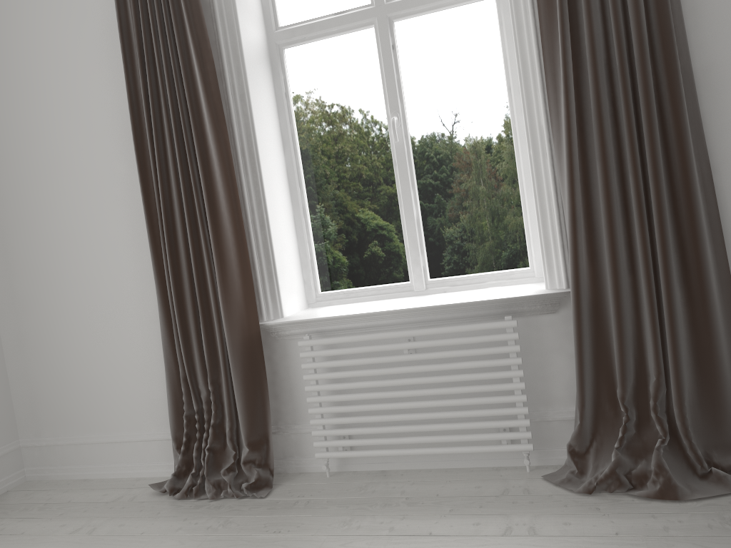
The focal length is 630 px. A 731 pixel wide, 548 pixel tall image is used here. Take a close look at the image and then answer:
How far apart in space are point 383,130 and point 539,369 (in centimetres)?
126

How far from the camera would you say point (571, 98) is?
2.19m

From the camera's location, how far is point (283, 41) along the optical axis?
9.69ft

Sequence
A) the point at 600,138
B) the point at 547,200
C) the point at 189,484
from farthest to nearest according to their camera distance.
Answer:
the point at 189,484 → the point at 547,200 → the point at 600,138

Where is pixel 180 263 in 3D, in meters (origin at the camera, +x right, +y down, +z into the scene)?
(-0.79, -0.04, 2.71)

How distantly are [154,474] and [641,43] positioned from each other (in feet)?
8.89

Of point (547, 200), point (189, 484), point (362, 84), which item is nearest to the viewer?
point (547, 200)

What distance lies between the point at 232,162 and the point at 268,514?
55.0 inches

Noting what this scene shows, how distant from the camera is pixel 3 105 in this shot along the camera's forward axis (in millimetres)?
3039

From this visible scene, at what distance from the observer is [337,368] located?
2690mm

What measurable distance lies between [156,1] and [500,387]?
2.09m

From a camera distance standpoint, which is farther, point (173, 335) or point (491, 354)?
point (173, 335)

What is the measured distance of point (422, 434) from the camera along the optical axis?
2.61m

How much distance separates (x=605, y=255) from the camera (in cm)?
222

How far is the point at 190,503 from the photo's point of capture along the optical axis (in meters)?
2.60

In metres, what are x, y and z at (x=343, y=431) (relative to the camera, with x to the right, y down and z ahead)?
(-0.09, 0.64, 2.59)

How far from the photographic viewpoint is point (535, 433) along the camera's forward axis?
2.48 meters

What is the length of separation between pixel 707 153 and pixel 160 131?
2115 millimetres

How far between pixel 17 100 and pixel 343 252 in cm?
171

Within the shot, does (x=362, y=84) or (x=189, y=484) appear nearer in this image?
(x=189, y=484)

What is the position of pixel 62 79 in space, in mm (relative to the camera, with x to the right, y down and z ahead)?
(-1403, -901, 2932)

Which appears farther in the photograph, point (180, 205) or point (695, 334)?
point (180, 205)

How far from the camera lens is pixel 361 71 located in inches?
114
